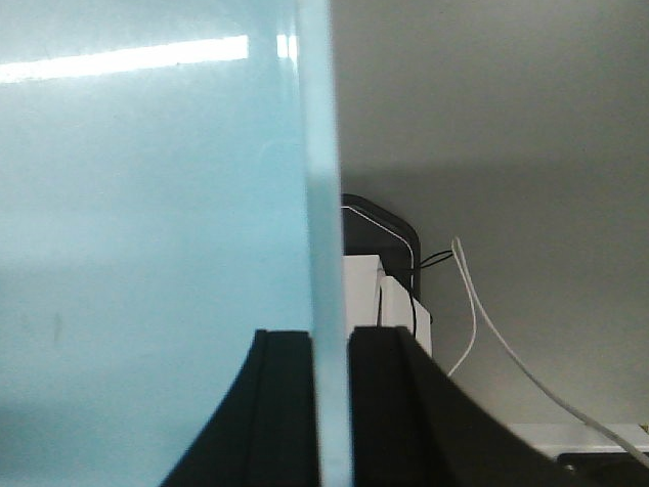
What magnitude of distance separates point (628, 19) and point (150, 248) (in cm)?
110.8

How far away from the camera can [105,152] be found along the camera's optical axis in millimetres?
168

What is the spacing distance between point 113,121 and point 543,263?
0.949 metres

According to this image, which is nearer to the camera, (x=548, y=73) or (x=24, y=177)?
(x=24, y=177)

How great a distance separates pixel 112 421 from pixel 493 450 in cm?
16.3

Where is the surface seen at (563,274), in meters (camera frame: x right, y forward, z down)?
(0.474, 1.002, 0.062)

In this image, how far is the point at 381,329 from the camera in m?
0.108

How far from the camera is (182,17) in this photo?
0.170 m

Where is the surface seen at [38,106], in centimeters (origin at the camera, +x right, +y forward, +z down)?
(-9.6, 16.8, -4.6)

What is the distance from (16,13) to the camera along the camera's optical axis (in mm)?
175

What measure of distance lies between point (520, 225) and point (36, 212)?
3.112 feet

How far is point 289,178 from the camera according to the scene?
0.180 meters

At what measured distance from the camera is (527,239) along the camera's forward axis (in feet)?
3.188

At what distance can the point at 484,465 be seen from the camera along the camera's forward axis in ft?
0.225

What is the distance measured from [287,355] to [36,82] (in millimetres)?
137

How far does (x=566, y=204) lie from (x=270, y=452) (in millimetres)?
1000

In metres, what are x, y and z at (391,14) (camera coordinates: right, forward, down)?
(0.132, 0.978, -0.453)

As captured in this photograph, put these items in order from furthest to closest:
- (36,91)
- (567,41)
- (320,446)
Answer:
(567,41) > (36,91) > (320,446)

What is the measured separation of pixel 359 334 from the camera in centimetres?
10.7

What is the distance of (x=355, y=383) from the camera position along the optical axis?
0.306 feet

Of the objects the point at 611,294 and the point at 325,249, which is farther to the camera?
the point at 611,294

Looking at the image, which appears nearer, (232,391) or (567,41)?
(232,391)

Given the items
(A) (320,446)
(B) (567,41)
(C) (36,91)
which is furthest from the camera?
(B) (567,41)
